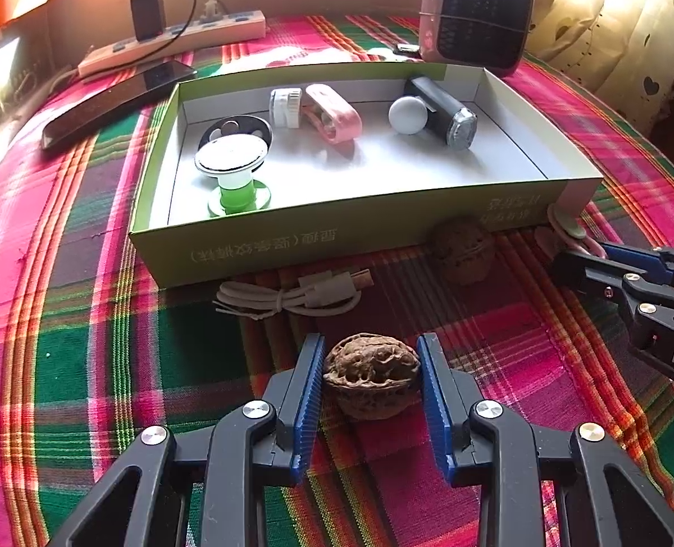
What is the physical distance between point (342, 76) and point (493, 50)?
0.186m

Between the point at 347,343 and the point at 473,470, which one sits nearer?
the point at 473,470

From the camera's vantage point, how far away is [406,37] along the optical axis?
0.385 metres

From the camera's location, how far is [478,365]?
0.129 metres

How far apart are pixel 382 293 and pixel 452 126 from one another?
0.124 m

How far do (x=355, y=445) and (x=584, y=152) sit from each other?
299mm

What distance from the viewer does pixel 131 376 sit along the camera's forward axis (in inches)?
4.76

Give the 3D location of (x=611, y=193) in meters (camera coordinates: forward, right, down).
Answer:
(0.204, 0.215, -0.061)

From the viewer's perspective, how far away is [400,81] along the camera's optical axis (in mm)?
232

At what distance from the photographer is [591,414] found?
0.369 ft

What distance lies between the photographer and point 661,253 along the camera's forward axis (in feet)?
0.381

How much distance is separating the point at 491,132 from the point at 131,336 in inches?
10.52

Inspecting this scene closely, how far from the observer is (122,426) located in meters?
0.109

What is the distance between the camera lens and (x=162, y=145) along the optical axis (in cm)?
16.0

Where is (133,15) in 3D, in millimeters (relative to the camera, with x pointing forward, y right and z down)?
(285, -266, -311)

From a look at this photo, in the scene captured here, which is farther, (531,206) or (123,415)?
(531,206)

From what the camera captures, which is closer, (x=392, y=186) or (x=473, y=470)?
(x=473, y=470)

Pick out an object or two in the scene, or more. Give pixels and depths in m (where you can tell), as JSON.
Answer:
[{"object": "coiled white charging cable", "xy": [291, 295]}, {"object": "wrinkled brown walnut", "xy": [370, 379], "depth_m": 0.102}]
